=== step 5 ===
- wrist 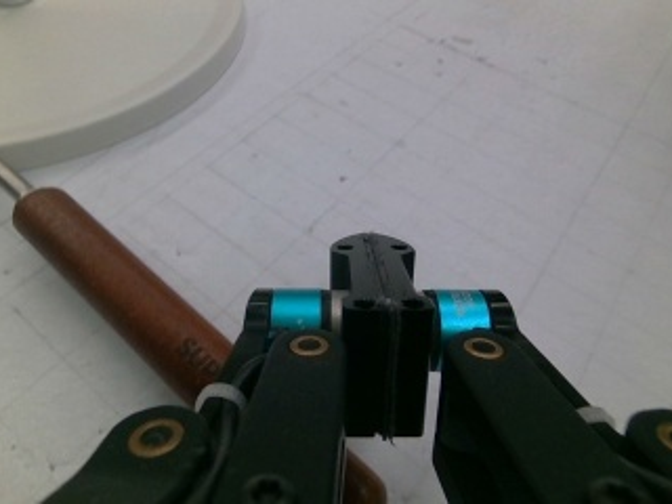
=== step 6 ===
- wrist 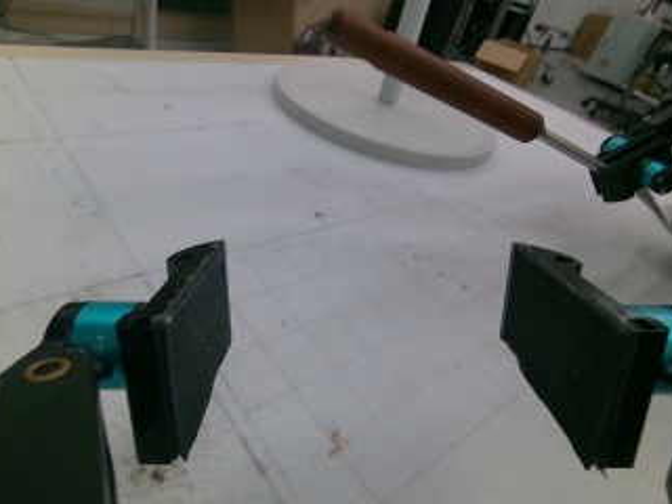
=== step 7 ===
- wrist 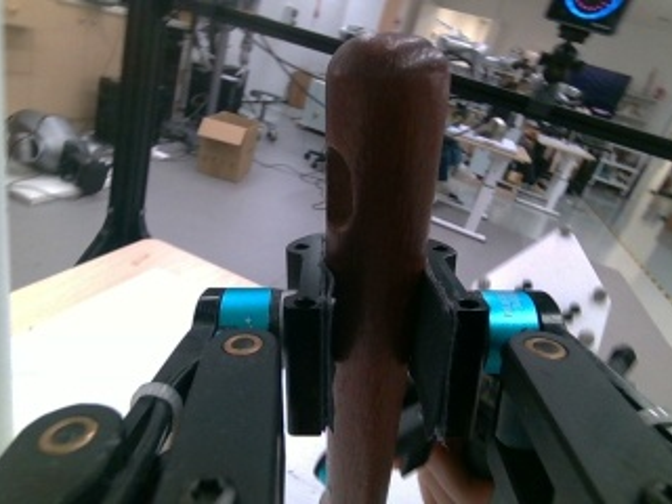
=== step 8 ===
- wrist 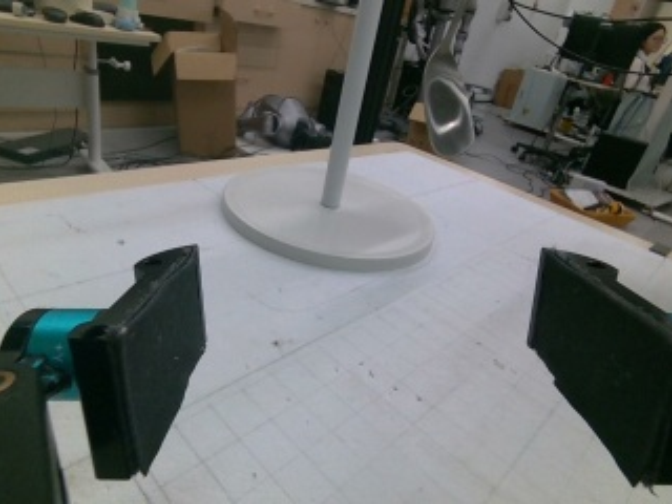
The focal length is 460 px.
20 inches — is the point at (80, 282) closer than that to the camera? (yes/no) yes
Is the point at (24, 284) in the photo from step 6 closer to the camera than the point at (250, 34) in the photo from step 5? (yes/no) yes
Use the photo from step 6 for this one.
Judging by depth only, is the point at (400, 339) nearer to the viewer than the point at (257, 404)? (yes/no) no
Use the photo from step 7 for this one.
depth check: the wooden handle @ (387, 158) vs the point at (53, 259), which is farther point at (53, 259)
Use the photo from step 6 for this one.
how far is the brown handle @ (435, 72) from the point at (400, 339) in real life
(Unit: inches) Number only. 4.6
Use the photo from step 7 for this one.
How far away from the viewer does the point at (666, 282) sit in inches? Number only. 142.6
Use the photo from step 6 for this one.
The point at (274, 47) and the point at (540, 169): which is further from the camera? point at (274, 47)
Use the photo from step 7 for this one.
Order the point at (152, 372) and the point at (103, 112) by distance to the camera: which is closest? point at (152, 372)
